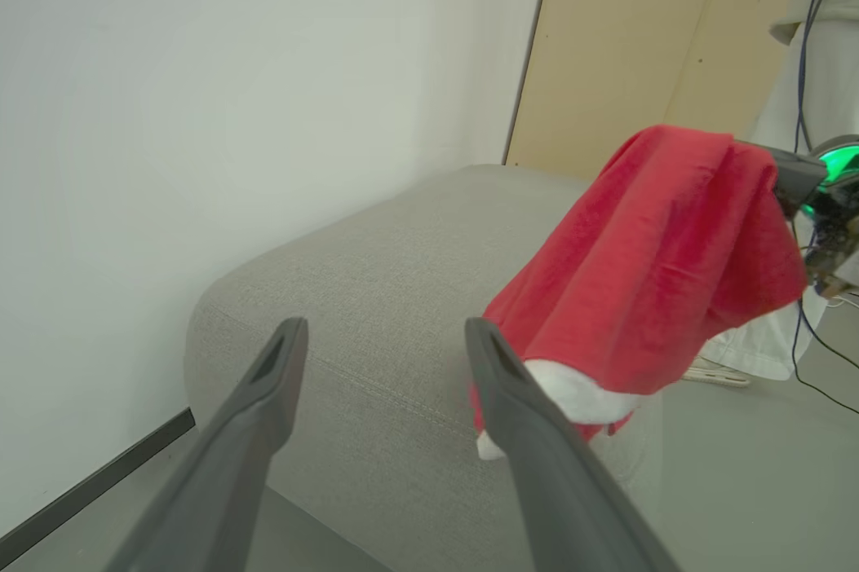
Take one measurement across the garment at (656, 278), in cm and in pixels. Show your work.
Real span ≈ 9.7 cm
Endpoints: (592, 185), (701, 343)
Span in pixels = √((701 − 592)² + (343 − 185)²) = 192 px
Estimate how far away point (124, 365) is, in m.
0.547
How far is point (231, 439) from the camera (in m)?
0.069
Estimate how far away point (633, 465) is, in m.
0.326
